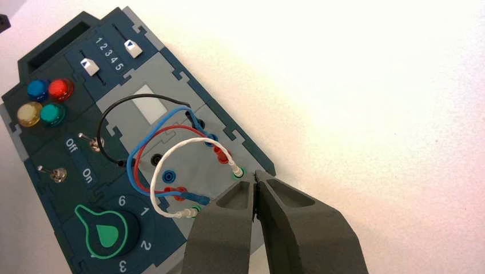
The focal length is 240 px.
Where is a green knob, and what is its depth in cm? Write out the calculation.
Location: (111, 226)
Opposite edges: (101, 259), (108, 211)
Size in pixels = √((108 − 101)² + (259 − 211)²) = 49 px
True size ≈ 4.0 cm
Distance from the camera = focal length × true size / size in pixels = 240 × 4.0 / 49 = 19.6 cm
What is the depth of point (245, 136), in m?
0.241
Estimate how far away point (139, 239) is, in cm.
22.9
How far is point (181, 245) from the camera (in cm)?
22.0
